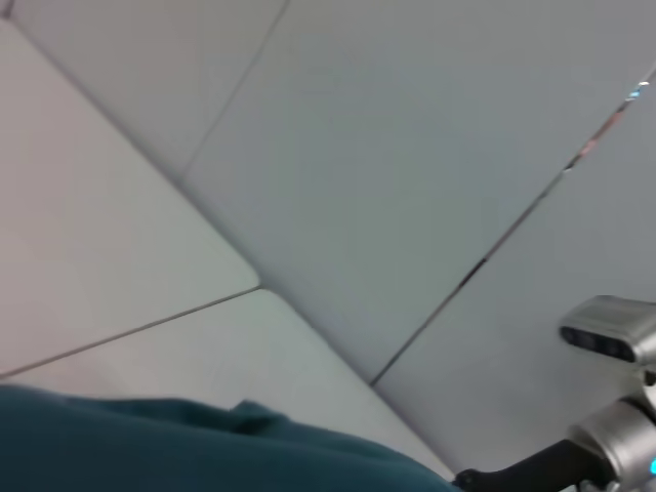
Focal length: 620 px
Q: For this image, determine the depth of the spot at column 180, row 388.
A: It's roughly 58.4 centimetres from the lens.
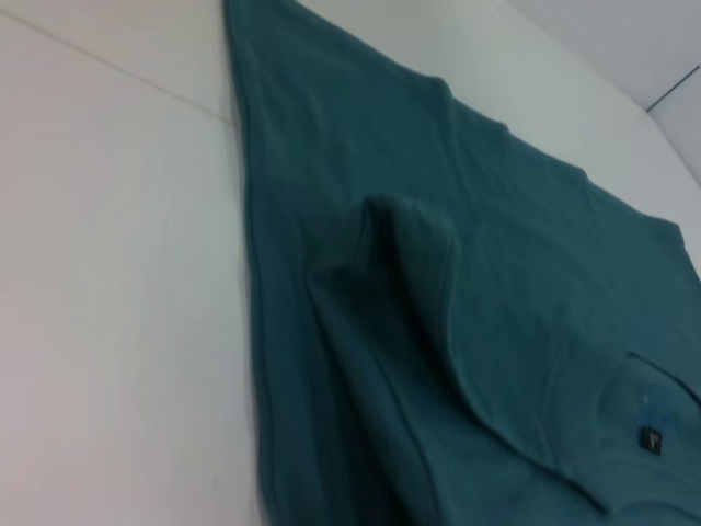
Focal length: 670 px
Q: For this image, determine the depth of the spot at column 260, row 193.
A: It's roughly 29.8 centimetres from the lens.
